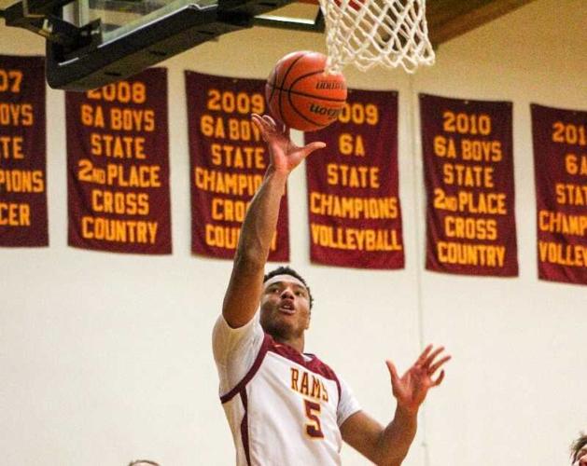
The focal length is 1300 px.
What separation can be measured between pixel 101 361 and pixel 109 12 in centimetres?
406

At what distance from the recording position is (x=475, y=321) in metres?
11.0

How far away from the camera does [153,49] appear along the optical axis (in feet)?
19.1

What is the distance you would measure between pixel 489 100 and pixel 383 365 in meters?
2.61

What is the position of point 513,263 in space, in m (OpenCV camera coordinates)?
(1.90, 0.26, 11.22)

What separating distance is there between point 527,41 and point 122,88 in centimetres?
381

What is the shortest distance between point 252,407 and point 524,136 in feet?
22.4

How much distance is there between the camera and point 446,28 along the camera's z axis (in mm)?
10867

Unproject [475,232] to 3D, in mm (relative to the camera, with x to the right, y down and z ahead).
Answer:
(1557, -4, 11141)

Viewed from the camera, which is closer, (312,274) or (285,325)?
(285,325)

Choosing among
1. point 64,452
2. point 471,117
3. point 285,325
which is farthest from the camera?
point 471,117

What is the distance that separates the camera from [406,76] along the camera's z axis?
11.3m

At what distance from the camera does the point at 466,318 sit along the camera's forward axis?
11.0 m

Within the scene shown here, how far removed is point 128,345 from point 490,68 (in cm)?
417

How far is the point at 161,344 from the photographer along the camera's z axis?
32.5 feet

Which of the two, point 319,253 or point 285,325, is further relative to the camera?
point 319,253

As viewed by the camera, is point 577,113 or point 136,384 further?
point 577,113

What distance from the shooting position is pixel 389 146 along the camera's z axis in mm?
11023

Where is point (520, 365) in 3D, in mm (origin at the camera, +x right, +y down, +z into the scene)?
(1924, 1128, 11047)

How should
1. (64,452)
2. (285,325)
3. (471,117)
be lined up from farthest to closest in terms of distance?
(471,117) → (64,452) → (285,325)

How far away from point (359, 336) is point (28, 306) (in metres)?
2.70

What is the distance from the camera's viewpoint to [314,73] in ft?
18.5

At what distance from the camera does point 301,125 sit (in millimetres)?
5613
